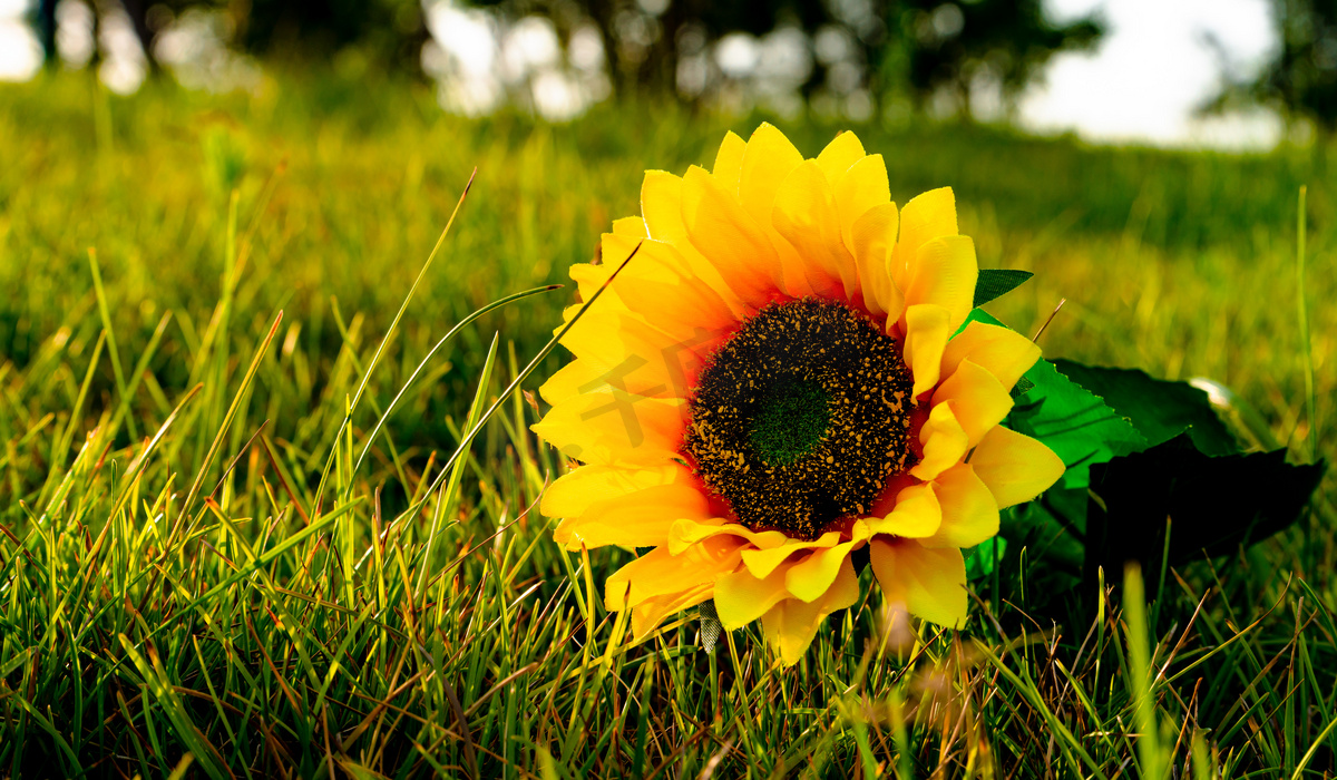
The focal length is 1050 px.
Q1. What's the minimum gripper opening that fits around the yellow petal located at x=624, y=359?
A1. Maybe 0.8 inches.

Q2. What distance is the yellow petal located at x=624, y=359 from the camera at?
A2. The camera is 10.5 inches from the yellow petal located at x=624, y=359.

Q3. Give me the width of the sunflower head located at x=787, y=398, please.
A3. Around 5.0 inches across.

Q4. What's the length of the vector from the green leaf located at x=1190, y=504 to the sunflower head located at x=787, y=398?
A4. It comes to 4.4 inches.

